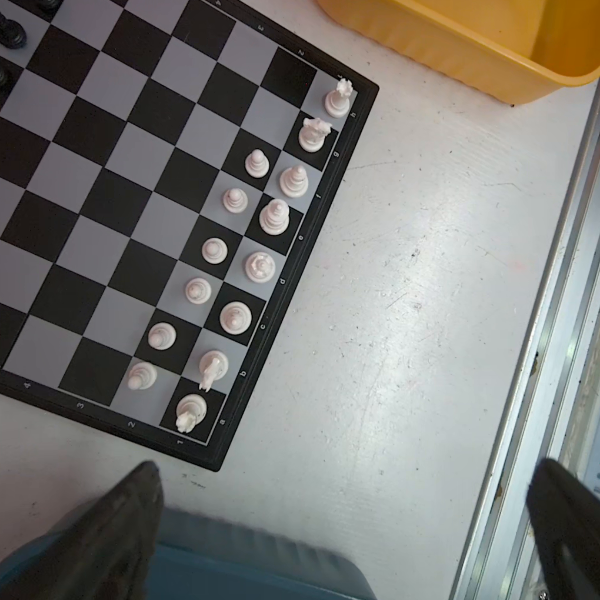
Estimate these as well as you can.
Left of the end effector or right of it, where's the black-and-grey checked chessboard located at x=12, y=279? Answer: Left, judging by the image.
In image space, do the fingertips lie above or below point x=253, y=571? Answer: In the frame, the fingertips are above point x=253, y=571.
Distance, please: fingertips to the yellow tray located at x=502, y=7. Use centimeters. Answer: Around 38.6cm, I'd say.
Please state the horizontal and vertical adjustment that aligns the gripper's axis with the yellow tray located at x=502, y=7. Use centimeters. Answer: Shift 14.6cm to the right and 11.9cm up.
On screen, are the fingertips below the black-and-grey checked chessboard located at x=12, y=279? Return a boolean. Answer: True.
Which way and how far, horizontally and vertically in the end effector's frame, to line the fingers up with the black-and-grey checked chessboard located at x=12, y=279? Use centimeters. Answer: Move 19.6cm to the left and 2.8cm down.
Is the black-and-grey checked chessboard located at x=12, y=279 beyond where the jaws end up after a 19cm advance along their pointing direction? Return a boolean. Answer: false
